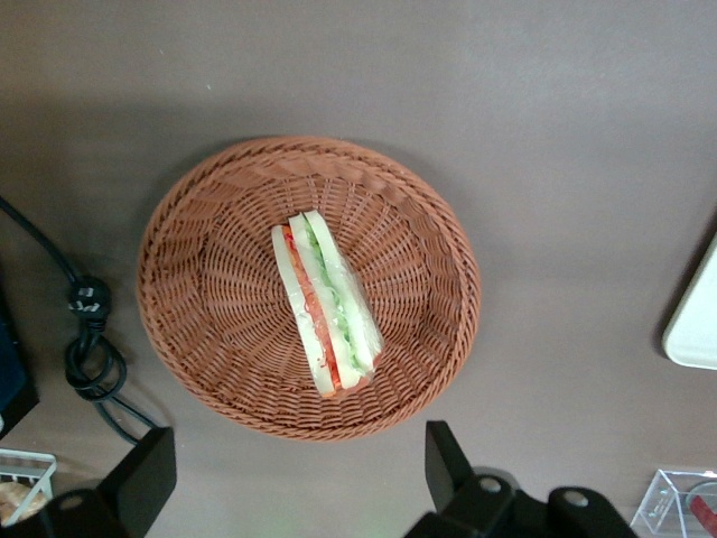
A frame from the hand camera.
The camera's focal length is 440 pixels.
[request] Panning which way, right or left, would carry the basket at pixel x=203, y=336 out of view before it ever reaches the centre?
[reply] Right
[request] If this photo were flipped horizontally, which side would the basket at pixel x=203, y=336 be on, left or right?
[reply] Right
